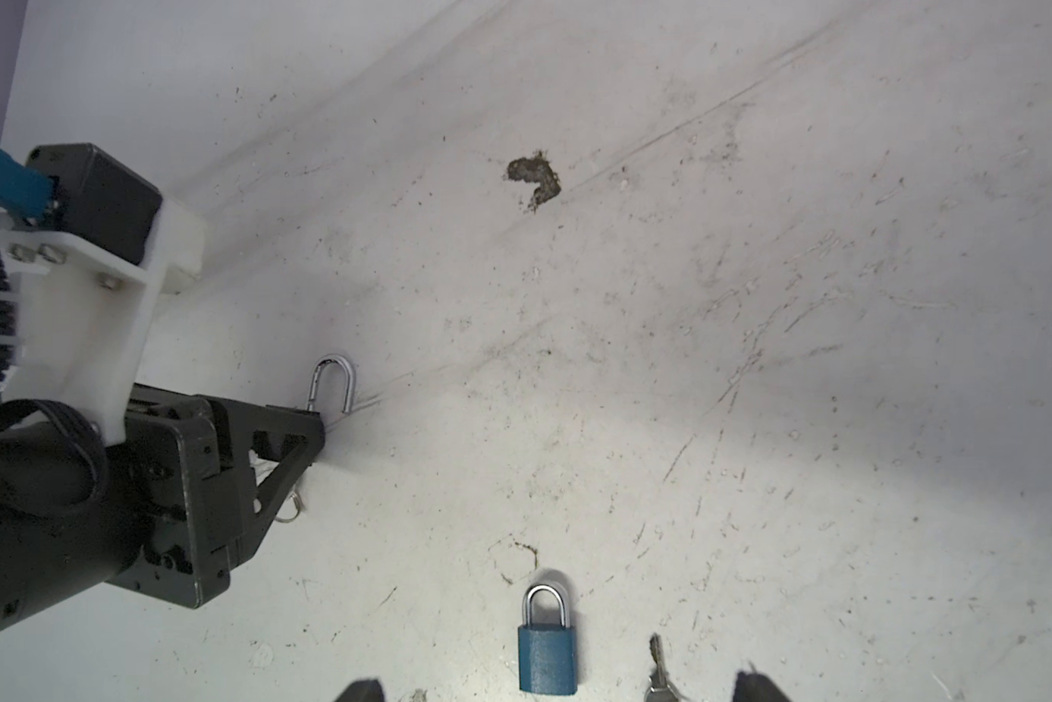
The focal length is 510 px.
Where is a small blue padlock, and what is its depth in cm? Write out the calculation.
Pixel: (544, 642)
Endpoints: (518, 640), (574, 637)
Apparent size = sqrt((574 - 518)^2 + (640 - 637)^2) = 56 px
Actual size: about 2.4 cm
Distance from the camera = focal length * actual size / apparent size = 510 * 2.4 / 56 = 21.9 cm
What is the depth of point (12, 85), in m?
0.46
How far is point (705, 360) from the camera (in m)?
0.21
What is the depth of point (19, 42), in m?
0.46
